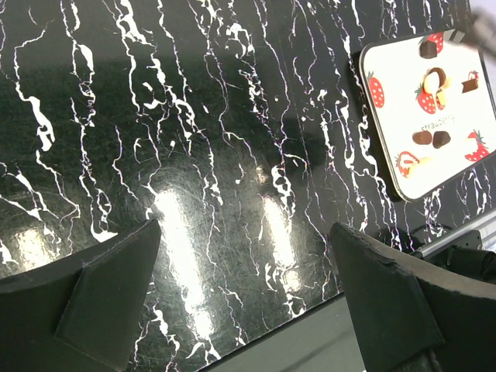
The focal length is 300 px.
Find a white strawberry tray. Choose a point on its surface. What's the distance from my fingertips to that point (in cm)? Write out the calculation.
Where the fingertips would meet: pixel (245, 228), depth ≈ 14.9 cm
White strawberry tray: pixel (393, 69), depth ≈ 50.8 cm
Ahead = object depth - fingertip depth = 50.8 - 14.9 = 35.9 cm
Right of the fingertips ≈ 24.7 cm
Down from the fingertips ≈ -22.2 cm
Total distance = √(ahead² + right² + down²) = √(35.9² + 24.7² + (-22.2)²) = 48.9 cm
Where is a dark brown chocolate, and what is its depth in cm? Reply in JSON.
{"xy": [428, 46], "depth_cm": 54.5}
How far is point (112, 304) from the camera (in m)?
0.099
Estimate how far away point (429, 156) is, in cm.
53.8
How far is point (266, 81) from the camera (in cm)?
40.3
